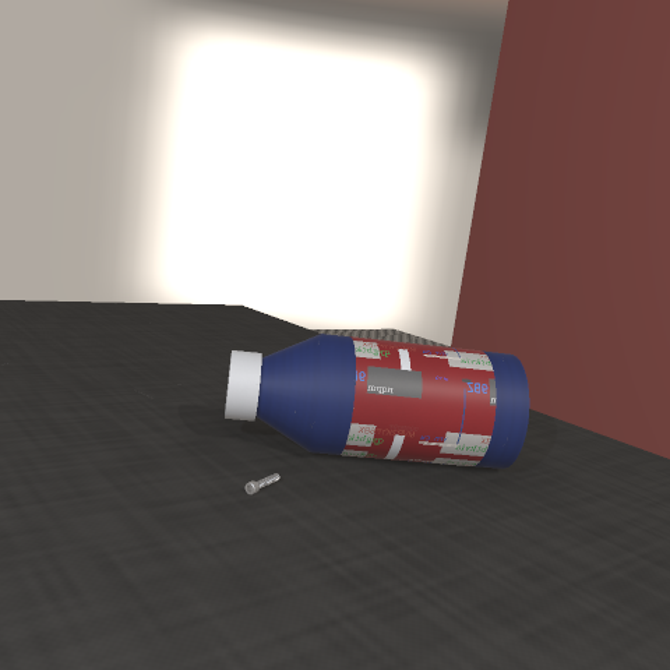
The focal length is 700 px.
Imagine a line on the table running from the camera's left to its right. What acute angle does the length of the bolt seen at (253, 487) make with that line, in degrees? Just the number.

59

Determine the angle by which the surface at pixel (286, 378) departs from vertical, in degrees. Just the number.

26

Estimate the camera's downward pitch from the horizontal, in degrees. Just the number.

10

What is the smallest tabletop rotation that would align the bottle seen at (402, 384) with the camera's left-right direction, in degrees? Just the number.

8

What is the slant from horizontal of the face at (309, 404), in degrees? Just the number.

87

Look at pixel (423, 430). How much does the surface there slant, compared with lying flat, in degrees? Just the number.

79

